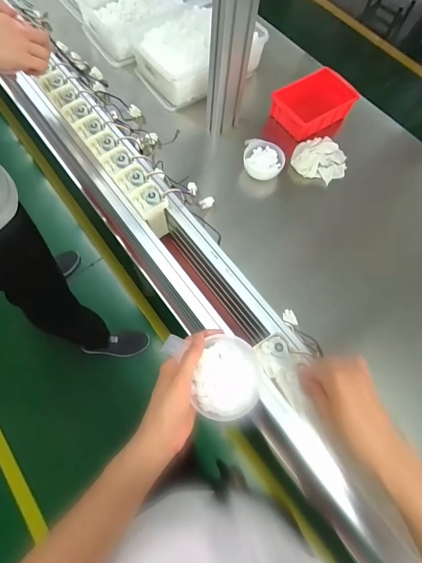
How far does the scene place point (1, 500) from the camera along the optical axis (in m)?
1.429

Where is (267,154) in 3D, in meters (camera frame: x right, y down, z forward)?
(0.138, -0.310, 0.759)

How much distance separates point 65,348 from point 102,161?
3.070ft

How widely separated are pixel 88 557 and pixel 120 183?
50.0 centimetres

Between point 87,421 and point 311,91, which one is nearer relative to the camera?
point 311,91

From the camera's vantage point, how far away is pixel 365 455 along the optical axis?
356mm

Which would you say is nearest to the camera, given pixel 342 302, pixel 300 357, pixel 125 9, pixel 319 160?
pixel 300 357

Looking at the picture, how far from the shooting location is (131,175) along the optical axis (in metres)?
0.572

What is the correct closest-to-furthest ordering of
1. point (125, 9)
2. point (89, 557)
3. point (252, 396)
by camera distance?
point (89, 557) < point (252, 396) < point (125, 9)

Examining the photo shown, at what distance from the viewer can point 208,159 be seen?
2.902 ft

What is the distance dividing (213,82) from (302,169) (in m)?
0.287

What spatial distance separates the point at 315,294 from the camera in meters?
1.250

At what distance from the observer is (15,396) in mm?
1217

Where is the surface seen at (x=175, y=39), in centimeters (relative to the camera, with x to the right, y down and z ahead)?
(-9.3, -63.3, 79.7)

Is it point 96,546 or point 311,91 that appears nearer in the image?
point 96,546

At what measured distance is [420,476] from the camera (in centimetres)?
33.5

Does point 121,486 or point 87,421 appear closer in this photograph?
point 121,486

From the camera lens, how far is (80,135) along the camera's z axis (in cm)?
60.1

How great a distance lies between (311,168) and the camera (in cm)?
75.3

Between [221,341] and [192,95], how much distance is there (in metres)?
0.688

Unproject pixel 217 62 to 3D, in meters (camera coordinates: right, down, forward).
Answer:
(0.013, -0.458, 0.638)

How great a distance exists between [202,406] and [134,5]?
3.759ft

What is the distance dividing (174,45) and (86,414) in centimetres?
129.2
